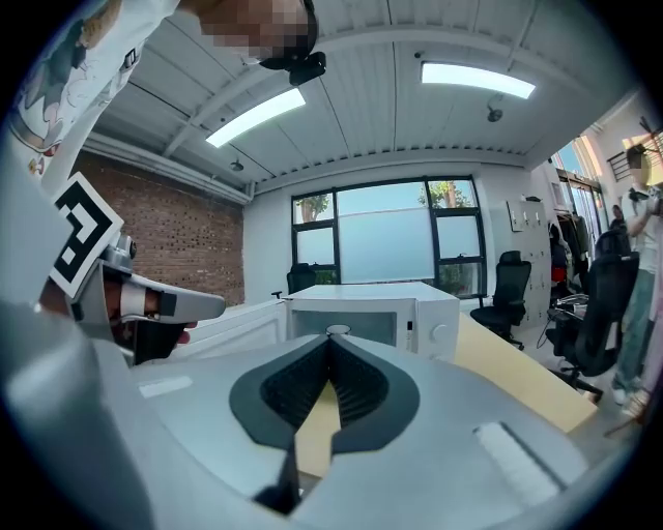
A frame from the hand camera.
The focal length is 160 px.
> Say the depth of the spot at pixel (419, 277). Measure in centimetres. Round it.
about 227 cm
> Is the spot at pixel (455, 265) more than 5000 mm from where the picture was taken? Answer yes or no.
no
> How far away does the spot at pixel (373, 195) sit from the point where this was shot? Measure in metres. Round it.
about 2.48 m
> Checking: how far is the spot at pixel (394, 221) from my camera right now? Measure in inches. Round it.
about 94 in
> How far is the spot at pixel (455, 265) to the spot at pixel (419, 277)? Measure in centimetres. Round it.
about 62 cm
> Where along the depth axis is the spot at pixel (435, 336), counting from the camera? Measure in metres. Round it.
about 0.29 m
